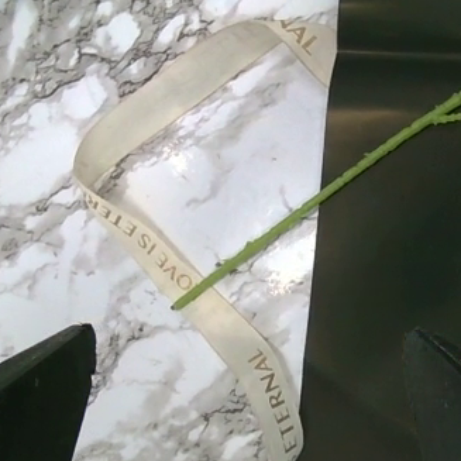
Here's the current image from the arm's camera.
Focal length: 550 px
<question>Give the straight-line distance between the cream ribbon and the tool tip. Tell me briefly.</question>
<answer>roughly 7.8 in</answer>
